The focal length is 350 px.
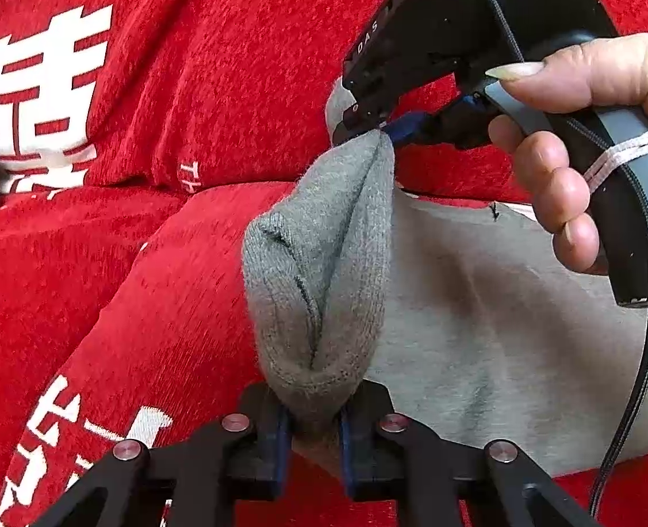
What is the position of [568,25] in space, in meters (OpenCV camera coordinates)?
(0.086, -0.083, 0.080)

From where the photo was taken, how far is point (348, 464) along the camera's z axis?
2.72 inches

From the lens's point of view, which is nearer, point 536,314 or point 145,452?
point 145,452

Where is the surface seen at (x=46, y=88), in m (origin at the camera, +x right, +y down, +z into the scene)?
(-0.384, -0.244, 0.336)

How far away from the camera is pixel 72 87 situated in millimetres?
342

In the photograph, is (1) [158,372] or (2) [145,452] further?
(1) [158,372]

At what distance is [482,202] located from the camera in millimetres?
395

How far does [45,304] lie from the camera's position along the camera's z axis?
26.4cm

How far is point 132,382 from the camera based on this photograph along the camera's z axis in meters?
0.207

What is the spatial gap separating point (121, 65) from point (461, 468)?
0.463 metres

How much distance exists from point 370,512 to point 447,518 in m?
0.134

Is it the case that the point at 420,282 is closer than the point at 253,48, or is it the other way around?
the point at 420,282

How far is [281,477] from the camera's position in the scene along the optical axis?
0.066 m

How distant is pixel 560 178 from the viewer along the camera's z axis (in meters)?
0.089

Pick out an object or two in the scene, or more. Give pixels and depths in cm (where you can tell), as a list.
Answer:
- black cable (647, 359)
- small grey knit garment (503, 330): 23.7 cm
- red sofa cover (198, 100): 35.6 cm

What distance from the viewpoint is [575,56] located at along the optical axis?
2.91 inches

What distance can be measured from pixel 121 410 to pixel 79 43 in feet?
1.466

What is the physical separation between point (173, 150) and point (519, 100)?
40.6cm
